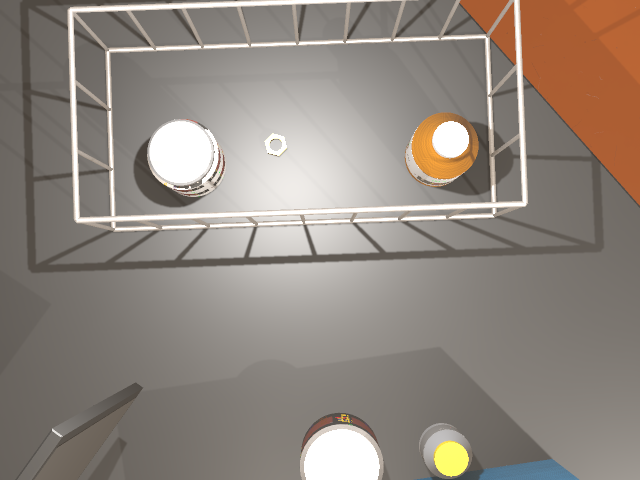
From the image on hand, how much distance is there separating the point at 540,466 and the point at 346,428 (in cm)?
20.3

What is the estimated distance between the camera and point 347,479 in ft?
3.811

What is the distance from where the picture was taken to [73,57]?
42.74 inches

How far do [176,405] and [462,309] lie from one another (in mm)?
290

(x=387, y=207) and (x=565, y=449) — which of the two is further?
(x=565, y=449)

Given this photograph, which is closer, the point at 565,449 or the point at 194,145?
the point at 194,145

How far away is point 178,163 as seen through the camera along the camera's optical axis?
45.44 inches

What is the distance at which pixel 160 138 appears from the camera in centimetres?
115.5

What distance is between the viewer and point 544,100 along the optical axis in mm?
1282

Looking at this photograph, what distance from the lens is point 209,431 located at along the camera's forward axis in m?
1.273

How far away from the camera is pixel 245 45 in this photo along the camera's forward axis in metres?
1.278

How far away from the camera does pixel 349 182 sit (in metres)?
1.280

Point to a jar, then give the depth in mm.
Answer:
(186,157), 1154 mm

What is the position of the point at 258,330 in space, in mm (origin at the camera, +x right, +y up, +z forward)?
(-59, -87, 1275)

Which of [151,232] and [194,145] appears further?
[151,232]

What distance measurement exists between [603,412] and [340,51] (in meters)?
0.431

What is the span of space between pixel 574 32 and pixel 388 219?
917mm

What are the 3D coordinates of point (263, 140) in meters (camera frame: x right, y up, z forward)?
(-0.055, 0.096, 1.281)
